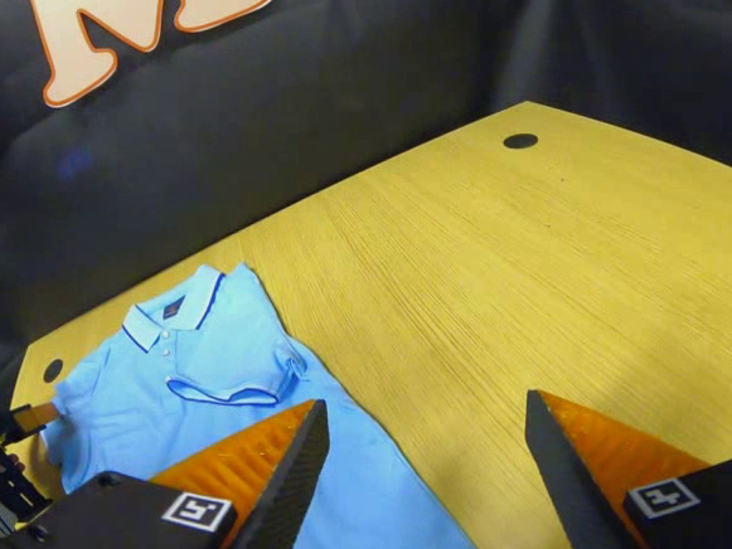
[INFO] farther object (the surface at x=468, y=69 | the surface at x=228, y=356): the surface at x=468, y=69
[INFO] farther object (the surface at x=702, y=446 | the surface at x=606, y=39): the surface at x=606, y=39
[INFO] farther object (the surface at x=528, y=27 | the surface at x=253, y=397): the surface at x=528, y=27
